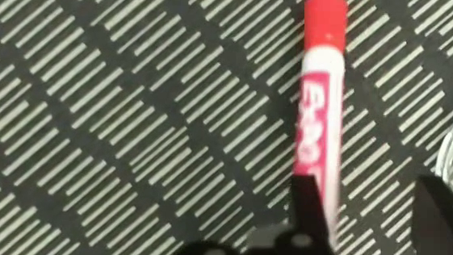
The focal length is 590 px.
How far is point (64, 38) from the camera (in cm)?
24.4
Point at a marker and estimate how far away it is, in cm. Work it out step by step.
Position in the image: (319, 125)
Edges: (299, 112), (341, 114)
Size in pixels = √((341 - 299)² + (114 - 112)²) = 42 px
Physical size ≈ 1.6 cm
Depth = focal length × physical size / size in pixels = 590 × 1.6 / 42 = 22.5 cm
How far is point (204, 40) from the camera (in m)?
0.253
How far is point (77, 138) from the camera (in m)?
0.252
